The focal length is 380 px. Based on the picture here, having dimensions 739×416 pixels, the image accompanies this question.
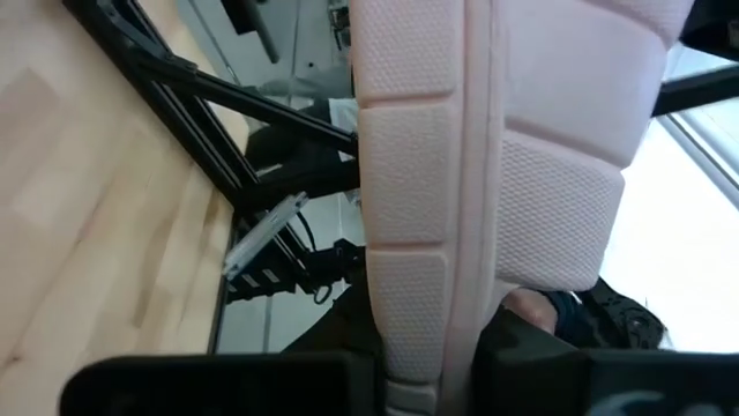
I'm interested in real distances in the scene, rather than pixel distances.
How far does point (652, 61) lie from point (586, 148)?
20 mm

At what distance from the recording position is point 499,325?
0.067 metres

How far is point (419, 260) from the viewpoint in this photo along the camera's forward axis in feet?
0.218

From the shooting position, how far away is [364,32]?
64 mm

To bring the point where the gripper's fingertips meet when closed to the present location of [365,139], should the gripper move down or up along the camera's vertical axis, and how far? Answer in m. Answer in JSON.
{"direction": "up", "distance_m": 0.032}

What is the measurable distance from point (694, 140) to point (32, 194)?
3.028m

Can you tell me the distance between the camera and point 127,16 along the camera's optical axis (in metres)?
0.372

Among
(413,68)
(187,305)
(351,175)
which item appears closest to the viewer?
(413,68)

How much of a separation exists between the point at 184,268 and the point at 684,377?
0.438 m

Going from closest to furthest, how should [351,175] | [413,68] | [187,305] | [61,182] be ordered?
[413,68] → [61,182] → [187,305] → [351,175]

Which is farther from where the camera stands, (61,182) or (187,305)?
(187,305)

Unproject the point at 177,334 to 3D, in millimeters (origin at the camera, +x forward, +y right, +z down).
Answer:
(370, -195, 123)

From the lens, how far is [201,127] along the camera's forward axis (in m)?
0.472

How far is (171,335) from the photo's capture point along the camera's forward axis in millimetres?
361

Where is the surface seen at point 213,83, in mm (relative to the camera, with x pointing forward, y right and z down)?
(393, -169, -135)

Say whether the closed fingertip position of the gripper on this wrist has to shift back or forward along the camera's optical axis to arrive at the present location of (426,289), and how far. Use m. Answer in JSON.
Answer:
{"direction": "back", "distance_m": 0.043}

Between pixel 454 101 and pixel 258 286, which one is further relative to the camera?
pixel 258 286

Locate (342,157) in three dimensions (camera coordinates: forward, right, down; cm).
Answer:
(52.4, -4.3, -7.5)

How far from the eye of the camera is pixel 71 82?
31.0 centimetres

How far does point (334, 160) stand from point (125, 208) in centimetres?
26.6

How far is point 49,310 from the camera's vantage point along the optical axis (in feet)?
0.832

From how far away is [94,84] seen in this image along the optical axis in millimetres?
333

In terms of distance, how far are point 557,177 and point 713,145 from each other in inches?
113.51

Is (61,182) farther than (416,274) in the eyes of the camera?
Yes

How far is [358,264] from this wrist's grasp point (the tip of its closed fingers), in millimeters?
607

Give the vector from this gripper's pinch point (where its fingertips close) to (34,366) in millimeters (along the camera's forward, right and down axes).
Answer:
(129, -228, 81)
